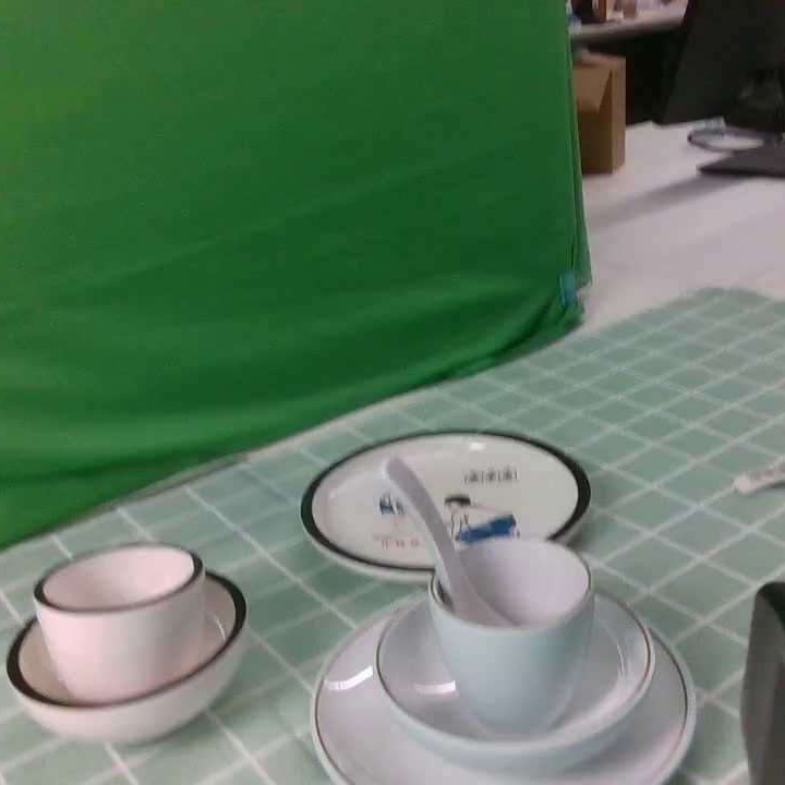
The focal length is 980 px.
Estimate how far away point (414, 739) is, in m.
0.425
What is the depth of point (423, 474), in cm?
70.4
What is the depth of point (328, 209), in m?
0.765
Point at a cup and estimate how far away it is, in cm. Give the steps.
Pixel: (512, 663)
Edge pixels: (435, 630), (589, 644)
Apparent span = √((589 - 435)² + (644 - 630)²) = 155 px
Actual span ≈ 6.8 cm
Depth = focal length · actual span / apparent span = 980 · 6.8 / 155 = 43.0 cm
